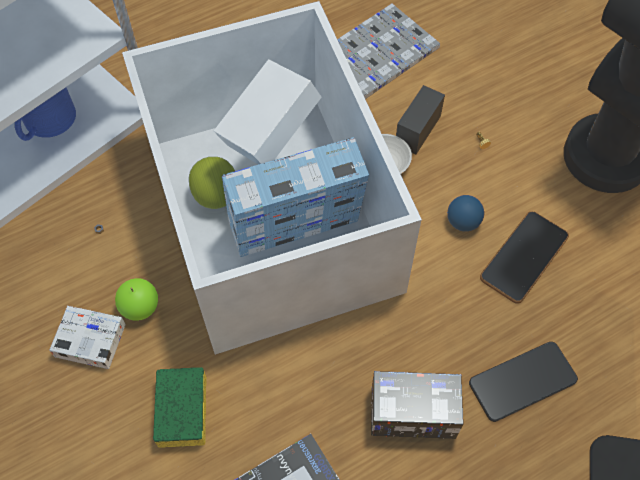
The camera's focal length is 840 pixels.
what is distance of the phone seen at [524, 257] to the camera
4.2 ft

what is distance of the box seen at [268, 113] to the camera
3.8 ft

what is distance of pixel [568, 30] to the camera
5.0 ft

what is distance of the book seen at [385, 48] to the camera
4.8 ft

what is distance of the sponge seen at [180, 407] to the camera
3.7 ft

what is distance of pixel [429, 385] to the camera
3.7 ft

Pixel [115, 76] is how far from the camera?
4.8 ft

